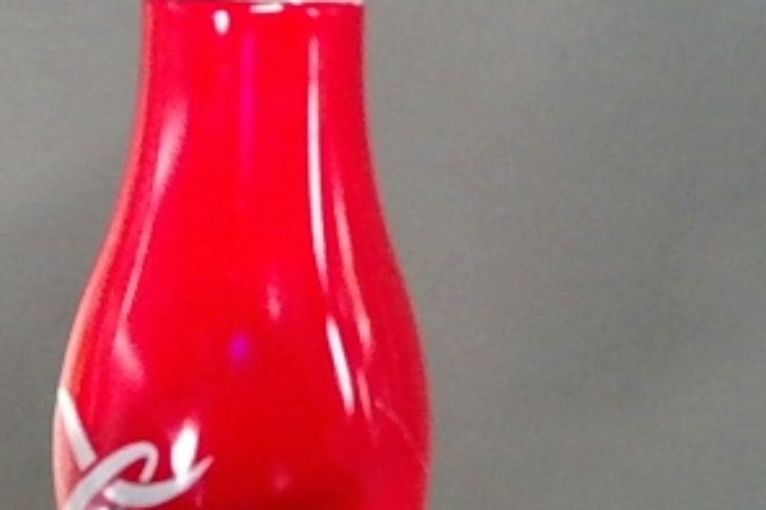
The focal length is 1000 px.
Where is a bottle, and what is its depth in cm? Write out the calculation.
Location: (244, 425)
Endpoints: (73, 330), (415, 330)
Span in the image = 415 - 73 = 342 px
Physical span ≈ 4.2 cm
Depth = focal length · physical span / span in the image = 1000 · 4.2 / 342 = 12.3 cm
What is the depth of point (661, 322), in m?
0.360
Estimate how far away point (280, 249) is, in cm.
11.3
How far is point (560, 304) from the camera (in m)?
0.357
